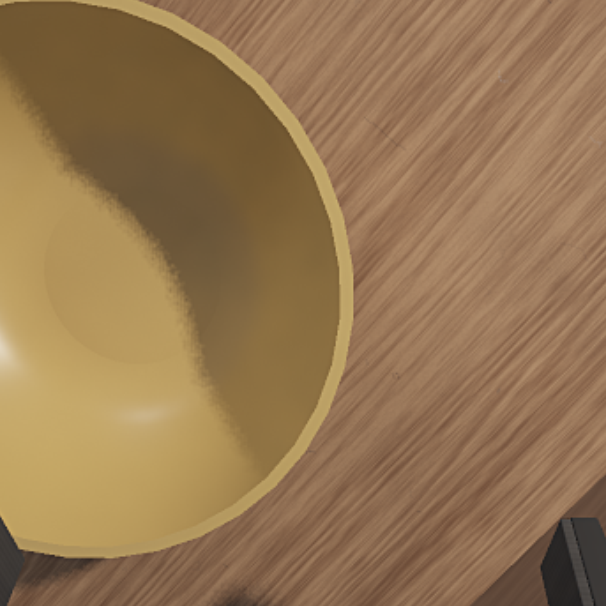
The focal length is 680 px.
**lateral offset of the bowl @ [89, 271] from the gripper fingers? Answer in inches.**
Around 2.5 in to the left.

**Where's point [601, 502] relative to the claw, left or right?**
My answer: right.

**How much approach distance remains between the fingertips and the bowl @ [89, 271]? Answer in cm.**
Approximately 8.7 cm.

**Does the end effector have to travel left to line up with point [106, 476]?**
Yes

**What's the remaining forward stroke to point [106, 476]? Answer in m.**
It's 0.041 m.

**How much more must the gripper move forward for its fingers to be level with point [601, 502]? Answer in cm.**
Something like 5.0 cm.

